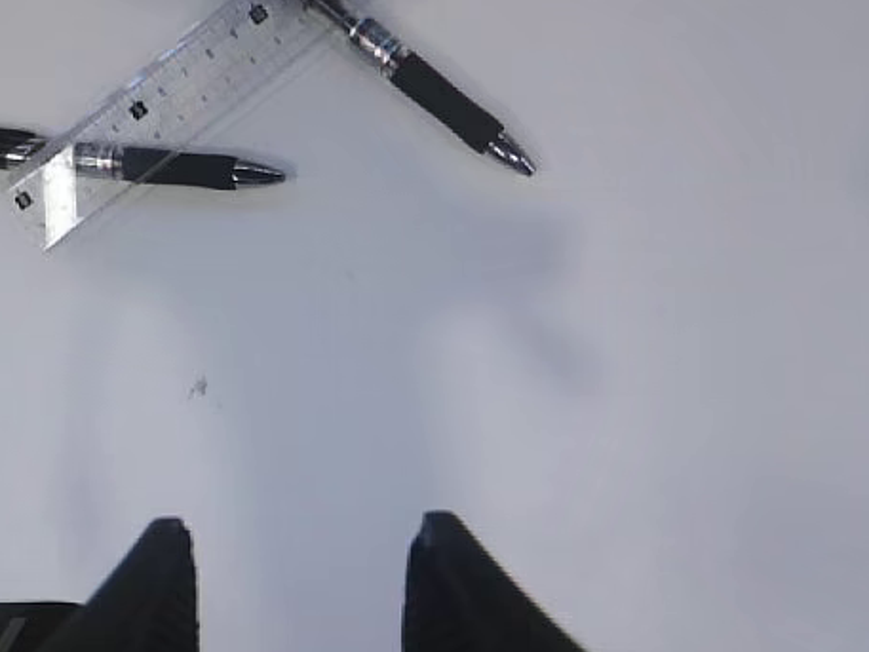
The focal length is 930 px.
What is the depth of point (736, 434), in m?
0.286
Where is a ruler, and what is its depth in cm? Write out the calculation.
Location: (257, 33)
Opposite edges: (187, 35), (242, 103)
Span in the image = sqrt((242 - 187)^2 + (103 - 35)^2) = 87 px
True span: about 2.8 cm
Distance from the camera = focal length * true span / span in the image = 930 * 2.8 / 87 = 29.9 cm
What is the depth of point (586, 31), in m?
0.291
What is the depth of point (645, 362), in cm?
29.0
